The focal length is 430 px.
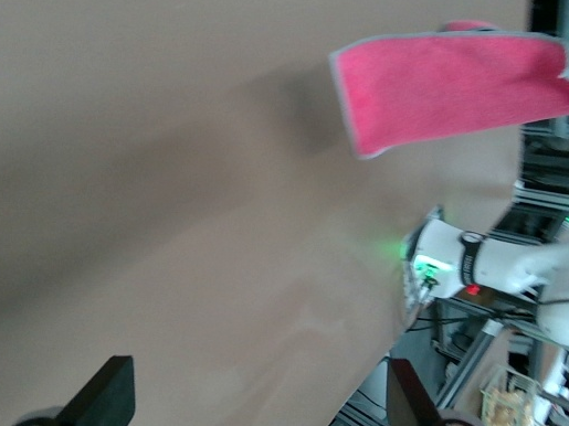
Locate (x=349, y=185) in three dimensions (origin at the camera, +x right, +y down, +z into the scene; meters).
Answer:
(0.125, -0.052, 0.822)

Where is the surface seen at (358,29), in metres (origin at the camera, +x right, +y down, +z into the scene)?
(0.131, -0.325, 0.746)

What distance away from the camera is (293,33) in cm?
64.1

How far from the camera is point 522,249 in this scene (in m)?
0.963

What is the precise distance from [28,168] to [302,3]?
44.8 cm

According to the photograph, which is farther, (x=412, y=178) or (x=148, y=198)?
(x=412, y=178)

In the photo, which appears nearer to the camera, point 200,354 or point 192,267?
point 192,267

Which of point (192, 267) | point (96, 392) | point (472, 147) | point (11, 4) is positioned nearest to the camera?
point (96, 392)

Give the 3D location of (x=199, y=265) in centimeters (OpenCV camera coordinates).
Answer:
(-12.0, 7.4, 60.6)

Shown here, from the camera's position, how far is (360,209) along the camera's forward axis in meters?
0.866

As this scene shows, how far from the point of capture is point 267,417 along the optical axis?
31.00 inches

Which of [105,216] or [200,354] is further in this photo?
[200,354]

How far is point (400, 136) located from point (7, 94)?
1.439 ft

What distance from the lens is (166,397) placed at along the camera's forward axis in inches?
24.11

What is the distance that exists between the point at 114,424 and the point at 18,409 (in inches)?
17.16

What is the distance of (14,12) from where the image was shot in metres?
0.395

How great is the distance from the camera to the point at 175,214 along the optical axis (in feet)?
1.840

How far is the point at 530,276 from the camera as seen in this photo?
93.5 cm

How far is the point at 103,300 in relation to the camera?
0.516 meters

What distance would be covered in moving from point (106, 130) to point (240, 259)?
0.911ft

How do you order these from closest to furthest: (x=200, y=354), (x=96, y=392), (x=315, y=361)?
(x=96, y=392) → (x=200, y=354) → (x=315, y=361)

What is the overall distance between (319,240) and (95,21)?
0.502 m

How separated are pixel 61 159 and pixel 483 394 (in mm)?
2062
